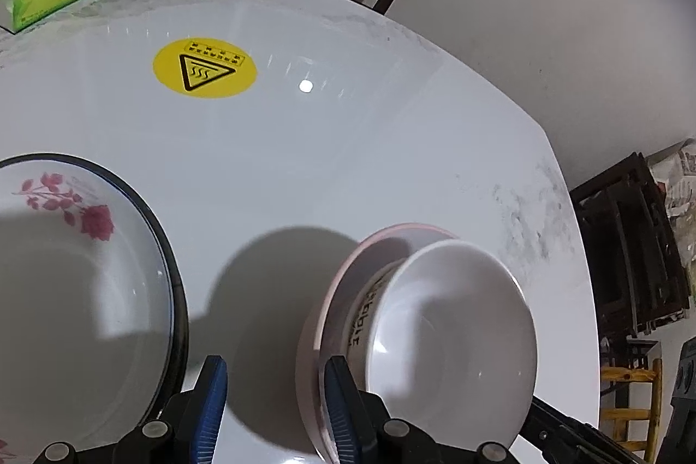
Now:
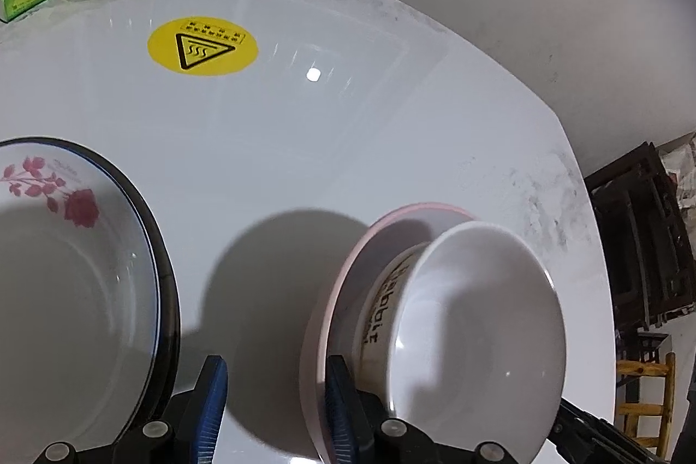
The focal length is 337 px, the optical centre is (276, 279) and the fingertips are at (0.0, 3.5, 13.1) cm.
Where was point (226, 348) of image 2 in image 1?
[226, 349]
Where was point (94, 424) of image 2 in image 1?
[107, 423]
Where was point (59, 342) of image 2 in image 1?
[75, 347]
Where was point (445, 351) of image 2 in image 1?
[421, 355]
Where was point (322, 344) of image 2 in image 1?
[316, 347]
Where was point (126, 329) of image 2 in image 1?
[140, 334]
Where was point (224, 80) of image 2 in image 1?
[224, 101]
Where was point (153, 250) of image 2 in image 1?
[166, 263]
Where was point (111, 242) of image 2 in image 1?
[126, 255]
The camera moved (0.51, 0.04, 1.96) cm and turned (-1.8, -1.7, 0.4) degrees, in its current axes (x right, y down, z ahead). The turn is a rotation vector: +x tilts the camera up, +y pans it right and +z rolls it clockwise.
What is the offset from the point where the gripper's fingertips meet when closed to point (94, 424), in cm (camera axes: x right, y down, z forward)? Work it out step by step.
Match in image 1: (107, 423)
Lens distortion: too large to triangulate
Estimated depth ~ 14.0 cm
Right of the camera ~ -9.1 cm
Down from the camera ~ 7.3 cm
From the fingertips = (right, down, depth) - fingertips = (-9.1, 7.3, 14.0) - (0.0, 3.5, 13.1) = (-9.1, 3.8, 0.9) cm
Is that point where the fingertips would close? no
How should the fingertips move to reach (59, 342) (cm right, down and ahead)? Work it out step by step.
Match in image 1: (75, 347)
Lens distortion: too large to triangulate
Estimated depth ~ 14.7 cm
Right of the camera ~ -11.3 cm
Down from the camera ~ 3.3 cm
From the fingertips = (right, down, depth) - fingertips = (-11.3, 3.3, 14.7) - (0.0, 3.5, 13.1) = (-11.3, -0.2, 1.6) cm
Is that point where the fingertips would close? no
